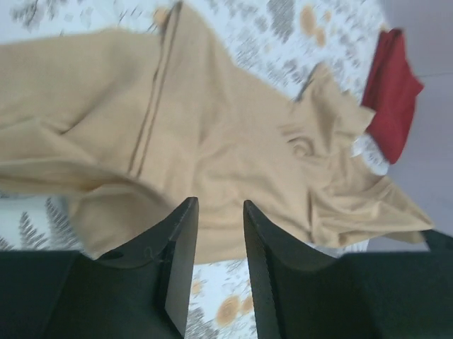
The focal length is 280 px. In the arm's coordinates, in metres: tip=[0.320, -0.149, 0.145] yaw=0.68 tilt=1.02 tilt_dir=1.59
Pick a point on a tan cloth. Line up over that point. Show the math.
Tan cloth: pixel (128, 123)
Going straight down, the gripper lands at: (139, 184)
Gap right in the picture ~ 0.007 m (measured parallel to the ground, though from here the point appears left of the landing spot)
Gap up in the picture ~ 0.046 m
Picture right, in the arm's axes = (cos(yaw), sin(yaw)) = (cos(0.68), sin(0.68)) = (0.778, 0.629)
Picture up, in the arm's axes = (-sin(yaw), cos(yaw)) = (-0.629, 0.778)
Move = gap right * picture right + gap up * picture up = 0.007 * (0.778, 0.629) + 0.046 * (-0.629, 0.778) = (-0.023, 0.040) m
Goal = tip + move = (0.320, -0.149) + (-0.023, 0.040) = (0.297, -0.109) m
Distance to move = sqrt((-0.023)**2 + 0.040**2) = 0.046 m
Already lined up (within 0.02 m)? 0.046 >= 0.02, so no
